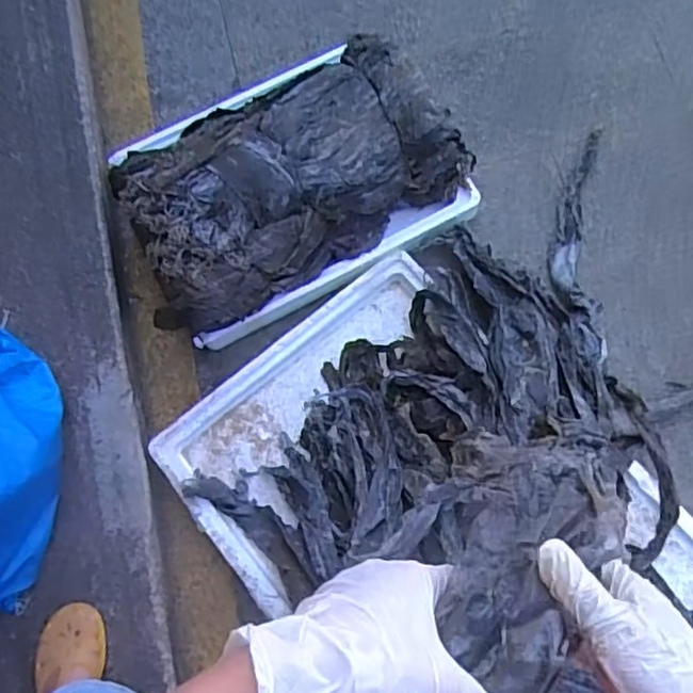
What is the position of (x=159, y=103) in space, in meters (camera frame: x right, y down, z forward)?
(-0.397, -0.515, 1.447)

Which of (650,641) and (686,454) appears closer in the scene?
(650,641)

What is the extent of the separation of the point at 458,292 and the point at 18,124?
89.0 cm

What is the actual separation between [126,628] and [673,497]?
0.913 metres

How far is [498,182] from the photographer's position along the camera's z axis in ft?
4.490

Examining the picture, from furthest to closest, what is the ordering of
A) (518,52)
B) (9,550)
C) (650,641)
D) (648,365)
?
(518,52), (648,365), (9,550), (650,641)

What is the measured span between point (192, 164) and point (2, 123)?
41.0cm

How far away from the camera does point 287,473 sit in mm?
1187

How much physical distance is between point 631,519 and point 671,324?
376mm

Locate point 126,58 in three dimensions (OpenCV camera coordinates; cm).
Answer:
(-48.2, -63.1, 149.1)

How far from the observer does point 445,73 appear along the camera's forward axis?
1.440m

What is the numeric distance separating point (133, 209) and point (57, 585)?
627 mm

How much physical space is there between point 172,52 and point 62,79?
260 mm

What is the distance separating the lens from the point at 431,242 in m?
1.303

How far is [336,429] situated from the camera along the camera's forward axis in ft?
3.856

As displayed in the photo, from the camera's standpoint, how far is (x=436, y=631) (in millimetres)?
329

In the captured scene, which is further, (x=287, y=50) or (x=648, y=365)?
(x=287, y=50)

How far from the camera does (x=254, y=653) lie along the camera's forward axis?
280 mm

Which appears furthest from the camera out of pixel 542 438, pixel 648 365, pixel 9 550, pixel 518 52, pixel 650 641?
pixel 518 52

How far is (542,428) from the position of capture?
112.4cm

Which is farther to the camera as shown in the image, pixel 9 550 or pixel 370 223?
pixel 370 223

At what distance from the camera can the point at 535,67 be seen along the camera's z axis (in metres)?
1.442

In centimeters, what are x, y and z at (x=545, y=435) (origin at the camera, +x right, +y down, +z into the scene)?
(32.7, 14.6, 112.0)
